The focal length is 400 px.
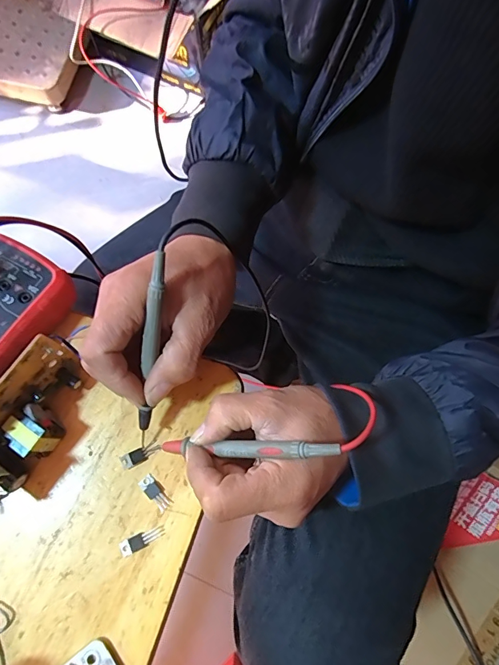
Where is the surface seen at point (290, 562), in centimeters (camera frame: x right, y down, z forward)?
(2.9, 16.1, 28.3)

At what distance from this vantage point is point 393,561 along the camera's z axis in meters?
0.285

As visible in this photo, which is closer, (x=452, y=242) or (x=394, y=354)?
(x=452, y=242)

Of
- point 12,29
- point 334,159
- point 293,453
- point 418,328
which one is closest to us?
point 293,453

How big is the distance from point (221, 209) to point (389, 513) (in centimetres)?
25.7

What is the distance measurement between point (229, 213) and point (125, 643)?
1.011 feet

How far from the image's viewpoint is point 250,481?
0.762 ft

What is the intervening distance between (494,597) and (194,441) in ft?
1.444

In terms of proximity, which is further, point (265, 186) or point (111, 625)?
point (265, 186)

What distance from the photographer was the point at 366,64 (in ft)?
0.828

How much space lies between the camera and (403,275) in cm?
40.2

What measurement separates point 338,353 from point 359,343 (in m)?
0.024

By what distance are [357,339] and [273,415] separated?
0.183 meters

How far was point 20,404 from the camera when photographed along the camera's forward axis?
0.903 feet

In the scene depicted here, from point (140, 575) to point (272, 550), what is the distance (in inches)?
3.70

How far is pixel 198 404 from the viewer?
312mm

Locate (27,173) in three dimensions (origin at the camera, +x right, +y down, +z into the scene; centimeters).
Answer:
(-54.2, -38.9, 98.5)

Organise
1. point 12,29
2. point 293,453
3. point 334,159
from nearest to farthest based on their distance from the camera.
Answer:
point 293,453
point 334,159
point 12,29

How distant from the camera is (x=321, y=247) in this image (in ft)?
1.331

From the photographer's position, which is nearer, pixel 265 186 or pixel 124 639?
pixel 124 639

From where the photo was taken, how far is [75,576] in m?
0.278

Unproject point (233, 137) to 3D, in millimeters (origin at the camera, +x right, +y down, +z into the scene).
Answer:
(-12, -147, 304)

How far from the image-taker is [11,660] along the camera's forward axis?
26.4 centimetres
